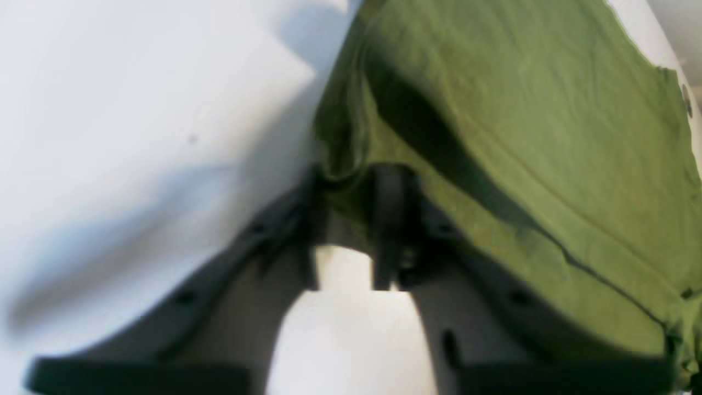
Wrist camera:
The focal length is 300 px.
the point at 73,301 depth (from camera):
3 inches
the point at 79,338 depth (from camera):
3 inches
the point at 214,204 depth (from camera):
4 inches
